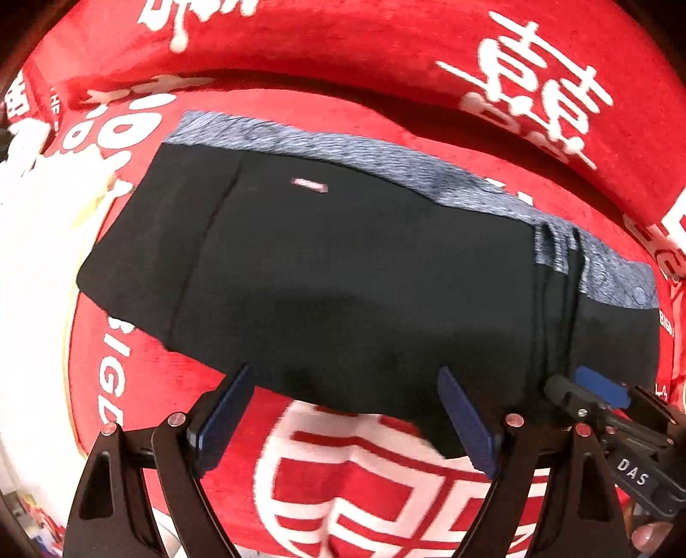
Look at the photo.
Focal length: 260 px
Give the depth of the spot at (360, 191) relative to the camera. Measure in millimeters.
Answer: 171 mm.
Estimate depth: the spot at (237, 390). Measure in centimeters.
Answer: 8.9 cm.
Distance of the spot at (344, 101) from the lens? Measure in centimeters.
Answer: 21.7 cm.
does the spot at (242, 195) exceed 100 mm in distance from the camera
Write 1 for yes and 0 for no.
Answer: 1
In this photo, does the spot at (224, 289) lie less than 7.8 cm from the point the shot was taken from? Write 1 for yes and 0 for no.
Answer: 0
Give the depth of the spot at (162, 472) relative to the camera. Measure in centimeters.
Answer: 4.3 cm.
